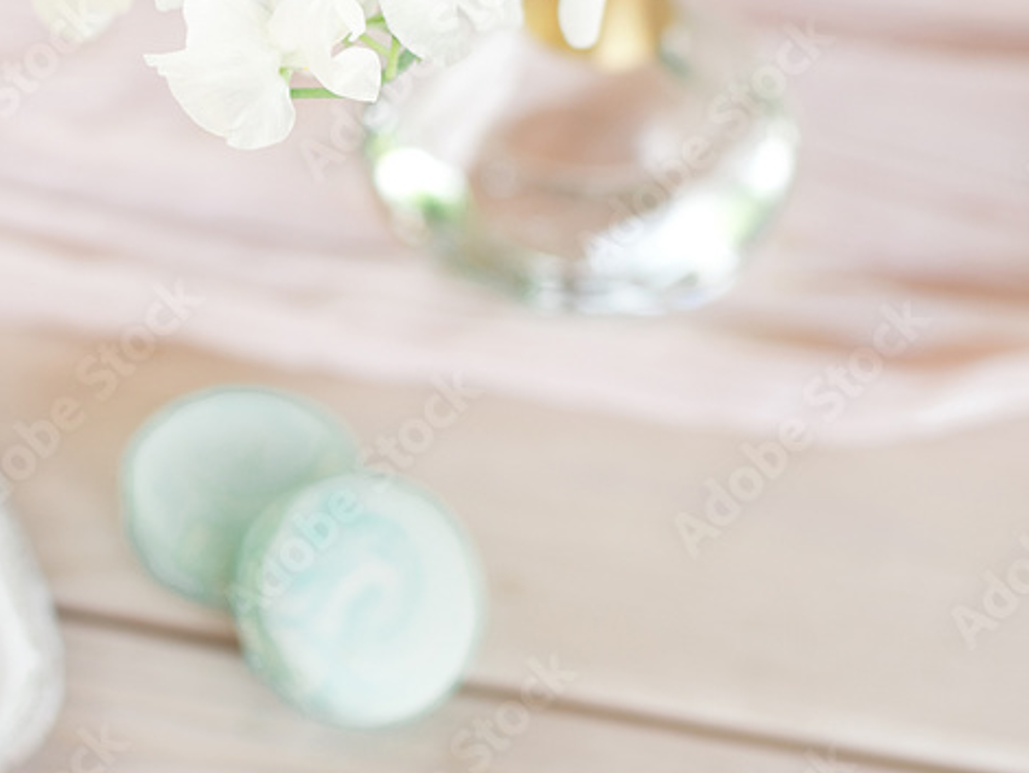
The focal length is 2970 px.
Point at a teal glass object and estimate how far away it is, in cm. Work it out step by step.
Position in the image: (360, 601)
Edge pixels: (292, 495), (430, 708)
Size in pixels = √((430 − 292)² + (708 − 495)²) = 254 px
True size ≈ 5.1 cm
Distance from the camera = focal length × true size / size in pixels = 2970 × 5.1 / 254 = 59.6 cm
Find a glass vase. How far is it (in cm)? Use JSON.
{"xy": [600, 130], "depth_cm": 67.4}
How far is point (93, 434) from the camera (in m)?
0.662
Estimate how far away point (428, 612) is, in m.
0.603
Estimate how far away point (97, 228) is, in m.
0.699
